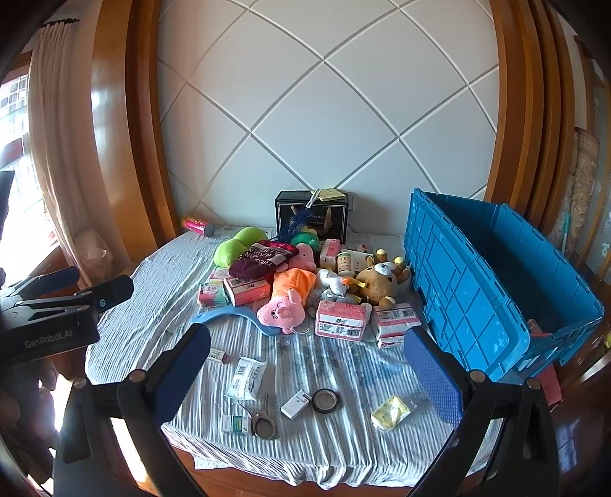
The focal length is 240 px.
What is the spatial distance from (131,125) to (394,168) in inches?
46.43

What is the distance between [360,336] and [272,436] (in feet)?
1.02

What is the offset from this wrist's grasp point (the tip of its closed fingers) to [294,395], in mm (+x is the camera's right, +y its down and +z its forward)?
(-26, 247, 300)

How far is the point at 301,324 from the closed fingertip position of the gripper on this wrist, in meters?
0.50

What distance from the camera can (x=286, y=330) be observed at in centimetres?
58.4

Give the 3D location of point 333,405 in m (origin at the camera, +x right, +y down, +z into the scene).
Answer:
(0.057, 0.303, 0.417)

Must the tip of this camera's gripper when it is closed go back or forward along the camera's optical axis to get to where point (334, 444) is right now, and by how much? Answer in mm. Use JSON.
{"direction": "forward", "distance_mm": 223}

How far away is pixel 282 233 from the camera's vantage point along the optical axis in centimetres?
84.2

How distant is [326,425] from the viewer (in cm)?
38.7

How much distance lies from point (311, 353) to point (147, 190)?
103.3 centimetres

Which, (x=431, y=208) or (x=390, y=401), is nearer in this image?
(x=390, y=401)

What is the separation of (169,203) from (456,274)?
1167 millimetres

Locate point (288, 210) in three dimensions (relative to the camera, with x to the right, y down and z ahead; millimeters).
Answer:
(-70, -183, 874)

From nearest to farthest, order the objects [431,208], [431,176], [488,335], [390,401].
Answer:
1. [488,335]
2. [390,401]
3. [431,208]
4. [431,176]

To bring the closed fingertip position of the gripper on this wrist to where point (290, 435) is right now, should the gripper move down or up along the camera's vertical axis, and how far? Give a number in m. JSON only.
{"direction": "down", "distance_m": 0.315}

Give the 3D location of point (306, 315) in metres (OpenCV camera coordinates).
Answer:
(0.001, 0.157, 0.632)

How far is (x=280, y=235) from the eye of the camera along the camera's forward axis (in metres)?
0.84

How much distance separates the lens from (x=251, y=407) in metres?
0.42

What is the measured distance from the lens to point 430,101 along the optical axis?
655mm

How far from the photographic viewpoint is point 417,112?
2.292ft

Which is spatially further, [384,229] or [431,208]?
[384,229]

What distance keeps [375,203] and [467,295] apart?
67.6cm

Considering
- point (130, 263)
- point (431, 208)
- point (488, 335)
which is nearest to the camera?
point (488, 335)

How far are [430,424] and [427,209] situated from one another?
1.730 feet

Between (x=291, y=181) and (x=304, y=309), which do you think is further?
(x=291, y=181)

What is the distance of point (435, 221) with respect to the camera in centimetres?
49.9

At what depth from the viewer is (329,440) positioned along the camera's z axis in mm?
359
